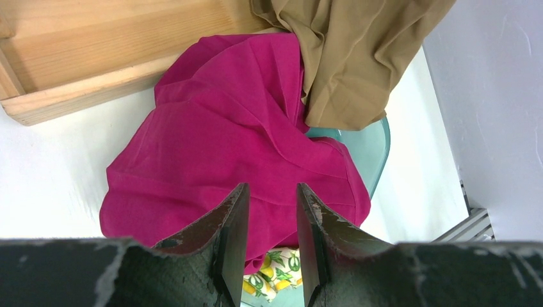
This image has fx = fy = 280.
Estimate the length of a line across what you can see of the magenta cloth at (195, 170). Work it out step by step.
Actual size ≈ 28.1 cm
Edges: (100, 214), (303, 121)
Size in the image = sqrt((303 - 100)^2 + (214 - 121)^2) = 223 px
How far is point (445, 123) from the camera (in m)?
0.740
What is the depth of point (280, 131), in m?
0.312
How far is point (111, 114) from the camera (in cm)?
34.5
